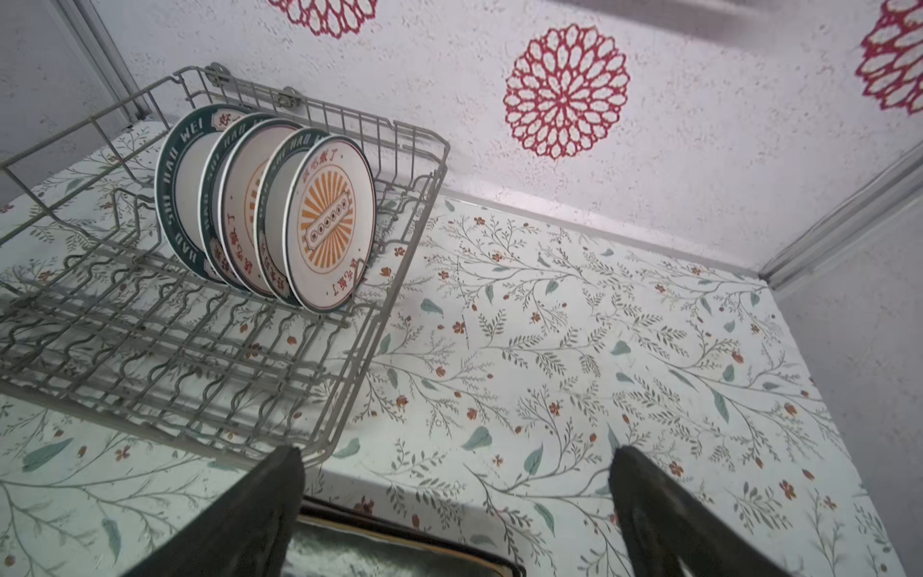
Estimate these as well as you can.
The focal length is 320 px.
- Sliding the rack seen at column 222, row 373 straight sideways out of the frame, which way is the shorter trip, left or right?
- Left.
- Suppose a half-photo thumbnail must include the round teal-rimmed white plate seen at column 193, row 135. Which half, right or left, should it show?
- Left.
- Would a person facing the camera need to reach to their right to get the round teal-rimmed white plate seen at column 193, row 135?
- Yes.
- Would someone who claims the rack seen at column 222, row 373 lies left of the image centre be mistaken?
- No.
